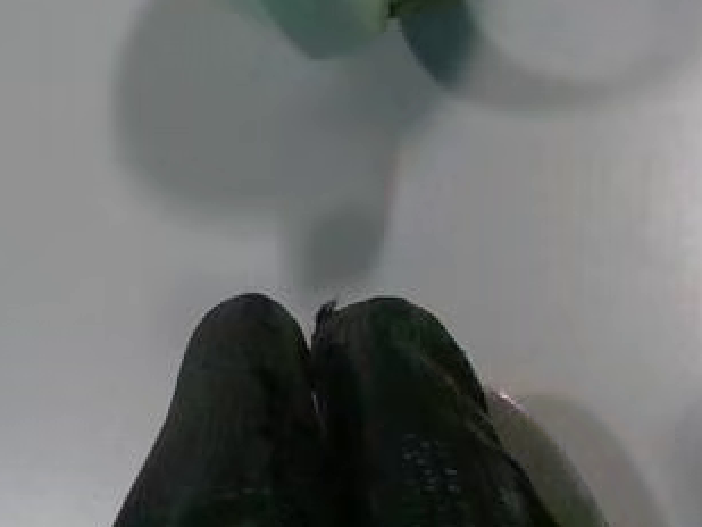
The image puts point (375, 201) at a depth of 16.7 cm.
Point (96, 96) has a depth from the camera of 20.3 cm.
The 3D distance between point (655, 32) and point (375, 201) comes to 5.6 cm.
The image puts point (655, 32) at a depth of 16.6 cm.
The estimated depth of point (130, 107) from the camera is 19.8 cm.
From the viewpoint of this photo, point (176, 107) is 19.2 cm away.
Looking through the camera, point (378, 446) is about 7.0 cm away.
